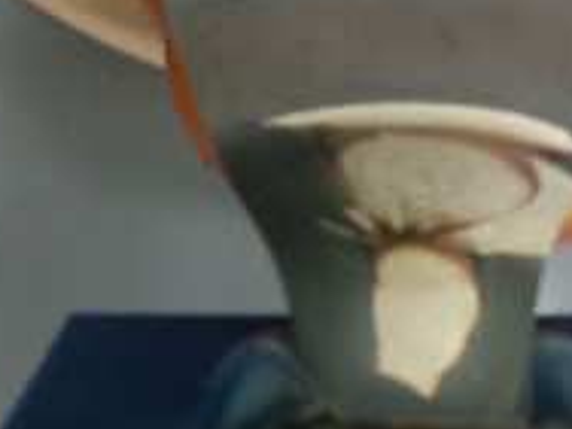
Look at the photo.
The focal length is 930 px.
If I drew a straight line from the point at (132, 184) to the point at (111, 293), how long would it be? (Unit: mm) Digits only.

17

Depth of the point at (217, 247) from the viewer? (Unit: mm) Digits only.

139

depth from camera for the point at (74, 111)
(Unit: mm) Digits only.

141

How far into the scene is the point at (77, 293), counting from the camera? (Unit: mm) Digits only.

140

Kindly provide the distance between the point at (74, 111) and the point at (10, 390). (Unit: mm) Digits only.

43

